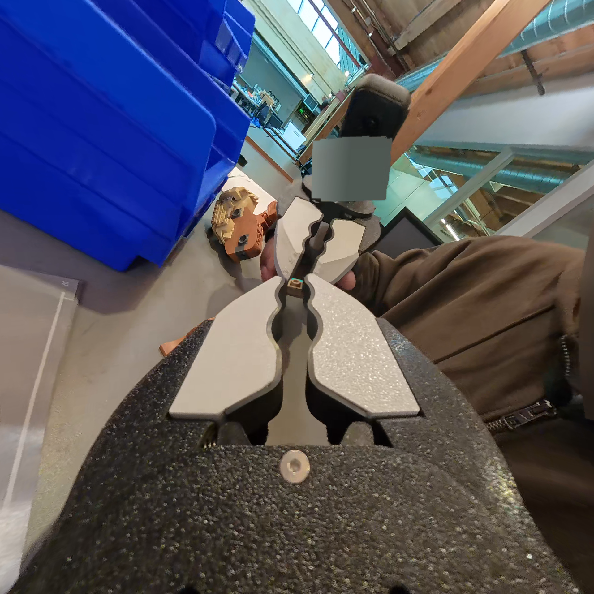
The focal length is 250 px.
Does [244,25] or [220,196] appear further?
[244,25]

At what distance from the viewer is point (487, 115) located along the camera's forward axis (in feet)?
10.217

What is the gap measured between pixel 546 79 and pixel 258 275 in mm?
4263

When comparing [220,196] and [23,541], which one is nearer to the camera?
[23,541]

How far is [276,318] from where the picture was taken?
0.098 meters

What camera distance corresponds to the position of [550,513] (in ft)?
0.530

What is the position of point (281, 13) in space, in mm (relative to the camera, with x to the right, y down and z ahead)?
(-291, -5497, 4832)

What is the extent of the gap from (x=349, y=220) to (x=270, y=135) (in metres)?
5.413

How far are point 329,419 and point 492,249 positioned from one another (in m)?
0.377

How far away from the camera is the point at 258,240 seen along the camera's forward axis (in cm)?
28.8

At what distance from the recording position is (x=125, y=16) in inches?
9.39

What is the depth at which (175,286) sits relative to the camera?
0.713ft

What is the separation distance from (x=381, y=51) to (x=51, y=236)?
657.0 centimetres

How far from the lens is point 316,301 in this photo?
0.105m

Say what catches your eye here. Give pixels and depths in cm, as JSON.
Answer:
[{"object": "bin", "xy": [106, 138], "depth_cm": 12.9}, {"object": "small tan brick", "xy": [294, 283], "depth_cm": 14.1}]

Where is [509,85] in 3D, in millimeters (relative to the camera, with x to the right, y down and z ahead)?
(2656, -2644, 3116)

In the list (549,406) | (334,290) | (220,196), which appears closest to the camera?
(334,290)

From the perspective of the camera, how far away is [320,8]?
478.3cm
